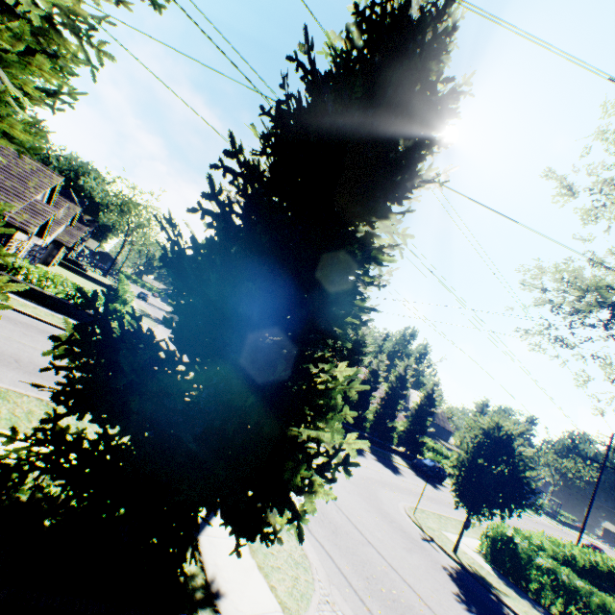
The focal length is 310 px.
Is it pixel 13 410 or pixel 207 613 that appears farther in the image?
pixel 13 410

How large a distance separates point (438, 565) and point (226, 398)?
1213 cm

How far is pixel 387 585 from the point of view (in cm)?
823

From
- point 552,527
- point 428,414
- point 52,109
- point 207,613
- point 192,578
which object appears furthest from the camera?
point 552,527

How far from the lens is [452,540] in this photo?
14.9 meters

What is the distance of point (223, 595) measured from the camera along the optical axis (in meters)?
5.17

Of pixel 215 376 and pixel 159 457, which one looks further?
pixel 215 376

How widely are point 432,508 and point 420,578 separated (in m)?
11.9

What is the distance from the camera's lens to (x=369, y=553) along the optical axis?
944 cm

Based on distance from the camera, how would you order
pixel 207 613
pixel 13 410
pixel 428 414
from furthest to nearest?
pixel 428 414, pixel 13 410, pixel 207 613

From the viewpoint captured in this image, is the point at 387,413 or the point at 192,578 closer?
the point at 192,578

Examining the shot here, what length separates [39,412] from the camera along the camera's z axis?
7.41 metres

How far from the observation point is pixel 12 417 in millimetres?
6730

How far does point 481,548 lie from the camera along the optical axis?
1520cm

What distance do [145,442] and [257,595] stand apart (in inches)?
157

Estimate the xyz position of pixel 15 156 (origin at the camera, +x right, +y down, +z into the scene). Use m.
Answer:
(-20.33, -10.55, 21.44)

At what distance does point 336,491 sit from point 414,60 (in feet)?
47.7

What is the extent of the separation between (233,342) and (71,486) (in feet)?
6.94

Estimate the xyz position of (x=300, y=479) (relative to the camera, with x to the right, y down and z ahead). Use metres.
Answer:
(-0.09, 2.27, 4.05)

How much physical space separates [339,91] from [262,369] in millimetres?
4475

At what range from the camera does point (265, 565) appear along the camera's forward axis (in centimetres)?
639

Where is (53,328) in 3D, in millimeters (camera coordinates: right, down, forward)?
(-12179, 990, 14734)

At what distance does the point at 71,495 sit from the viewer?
3.19 metres
